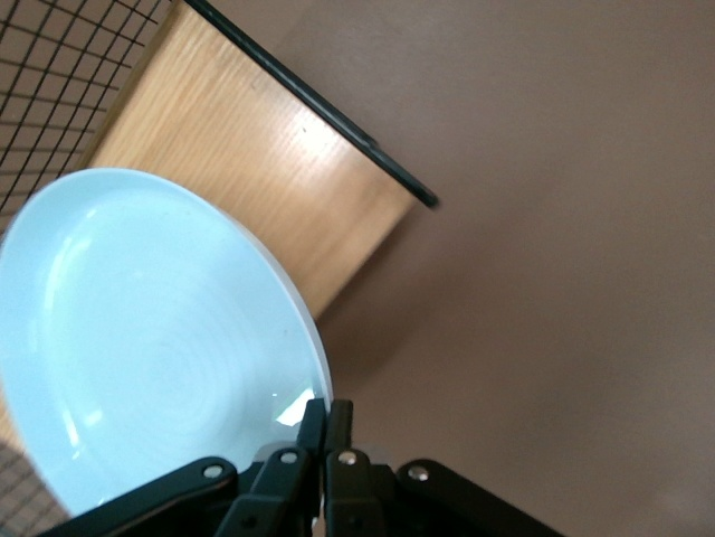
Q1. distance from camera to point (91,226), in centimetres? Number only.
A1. 18.3

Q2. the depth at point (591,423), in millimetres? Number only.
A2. 418

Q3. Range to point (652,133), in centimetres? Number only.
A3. 35.4

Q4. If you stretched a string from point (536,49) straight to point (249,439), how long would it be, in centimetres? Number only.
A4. 35.1

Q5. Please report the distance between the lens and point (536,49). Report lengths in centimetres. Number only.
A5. 34.4

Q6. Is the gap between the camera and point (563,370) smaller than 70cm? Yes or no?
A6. yes

